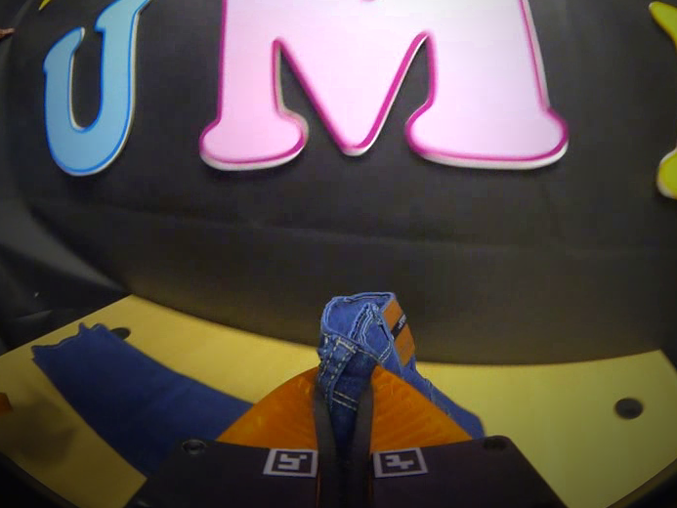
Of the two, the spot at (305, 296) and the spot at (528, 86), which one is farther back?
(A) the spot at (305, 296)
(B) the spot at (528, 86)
(A)

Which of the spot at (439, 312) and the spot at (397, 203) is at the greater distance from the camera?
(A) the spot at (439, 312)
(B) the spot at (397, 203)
(A)

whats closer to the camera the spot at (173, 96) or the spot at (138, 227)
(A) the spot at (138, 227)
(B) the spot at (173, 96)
(B)

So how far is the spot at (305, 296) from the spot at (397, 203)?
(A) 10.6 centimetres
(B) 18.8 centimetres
(B)

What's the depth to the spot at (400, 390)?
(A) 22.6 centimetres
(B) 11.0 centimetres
(B)

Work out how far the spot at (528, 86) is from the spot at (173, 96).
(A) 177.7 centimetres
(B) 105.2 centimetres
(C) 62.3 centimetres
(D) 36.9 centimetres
(D)

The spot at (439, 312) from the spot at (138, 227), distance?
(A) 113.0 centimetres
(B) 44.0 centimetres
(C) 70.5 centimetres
(B)

